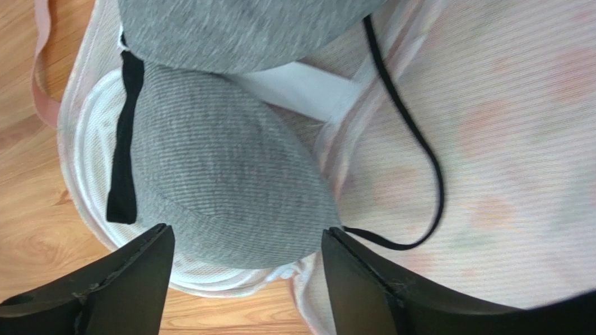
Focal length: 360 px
* **the bag at (515, 142) approach depth from fingertips:** 48 mm
* **sideways move to the bag at (515, 142):** right: 132 mm
